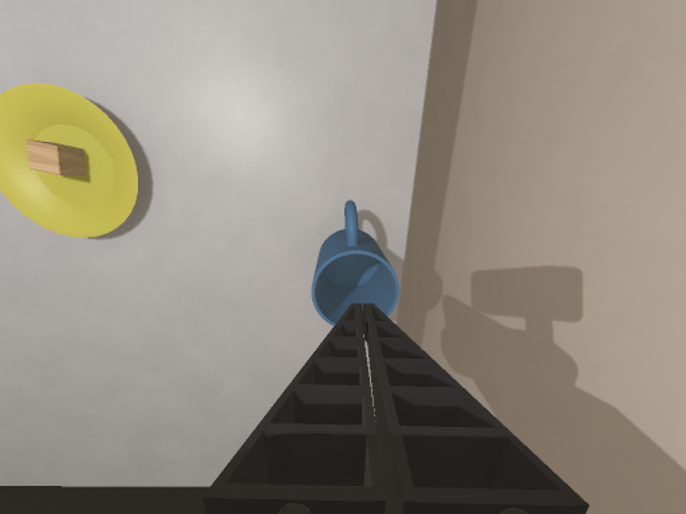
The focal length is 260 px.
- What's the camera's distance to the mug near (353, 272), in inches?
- Roughly 12.3 in.
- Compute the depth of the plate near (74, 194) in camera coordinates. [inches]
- Roughly 10.9 in.
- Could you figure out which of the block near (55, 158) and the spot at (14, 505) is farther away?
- The spot at (14, 505).
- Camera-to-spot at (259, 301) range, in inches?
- Roughly 12.8 in.
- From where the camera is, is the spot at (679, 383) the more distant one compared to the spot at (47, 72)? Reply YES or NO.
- NO.
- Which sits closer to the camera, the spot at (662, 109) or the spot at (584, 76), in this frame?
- The spot at (662, 109).
